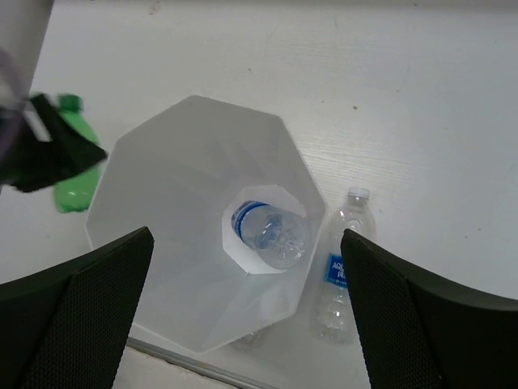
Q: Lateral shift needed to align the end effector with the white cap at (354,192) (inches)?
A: Right 6.3 inches
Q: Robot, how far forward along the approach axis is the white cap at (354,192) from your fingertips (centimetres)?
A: 25.2 centimetres
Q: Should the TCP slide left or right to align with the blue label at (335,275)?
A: Right
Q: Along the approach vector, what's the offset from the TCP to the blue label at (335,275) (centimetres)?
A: 12.1 centimetres
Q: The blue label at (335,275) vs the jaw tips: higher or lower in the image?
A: Lower
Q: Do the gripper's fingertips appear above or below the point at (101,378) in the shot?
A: Above
